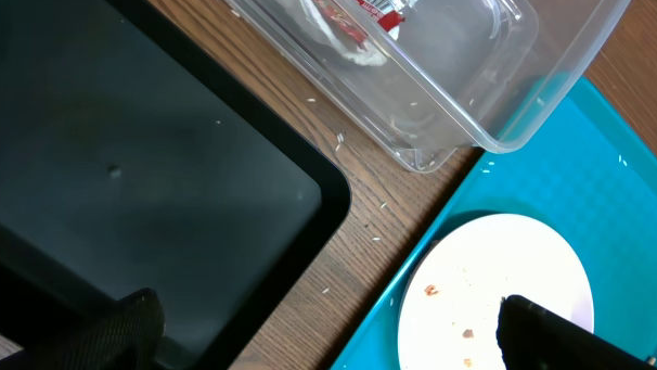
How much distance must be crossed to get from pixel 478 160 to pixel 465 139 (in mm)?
116

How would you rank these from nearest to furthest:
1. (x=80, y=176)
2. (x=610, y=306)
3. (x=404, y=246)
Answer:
(x=80, y=176) → (x=404, y=246) → (x=610, y=306)

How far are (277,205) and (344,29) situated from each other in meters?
0.13

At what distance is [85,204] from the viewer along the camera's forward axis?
0.23 m

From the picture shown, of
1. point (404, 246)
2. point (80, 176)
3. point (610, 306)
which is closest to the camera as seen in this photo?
point (80, 176)

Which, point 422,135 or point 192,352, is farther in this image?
point 422,135

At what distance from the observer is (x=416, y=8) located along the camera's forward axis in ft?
0.96

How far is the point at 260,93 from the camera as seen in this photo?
0.849 ft

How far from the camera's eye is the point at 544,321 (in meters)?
0.08

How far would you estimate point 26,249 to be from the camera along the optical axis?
0.722 feet

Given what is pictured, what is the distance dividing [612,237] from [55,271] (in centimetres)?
47.0

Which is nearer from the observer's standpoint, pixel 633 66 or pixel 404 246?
pixel 404 246

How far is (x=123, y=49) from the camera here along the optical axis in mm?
235

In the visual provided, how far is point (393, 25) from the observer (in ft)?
0.78

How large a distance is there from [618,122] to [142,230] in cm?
41.9

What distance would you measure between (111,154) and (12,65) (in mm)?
77

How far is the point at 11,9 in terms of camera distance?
0.22 m

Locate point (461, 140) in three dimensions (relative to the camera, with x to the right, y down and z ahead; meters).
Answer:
(0.080, -0.027, 0.211)

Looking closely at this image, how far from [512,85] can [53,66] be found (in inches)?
13.72

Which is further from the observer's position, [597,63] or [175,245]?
[597,63]

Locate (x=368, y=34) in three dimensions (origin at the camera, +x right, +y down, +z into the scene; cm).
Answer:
(2.0, -7.5, 17.5)

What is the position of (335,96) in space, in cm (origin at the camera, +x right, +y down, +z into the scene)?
(0.5, -6.8, 27.0)

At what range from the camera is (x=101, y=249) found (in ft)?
0.76
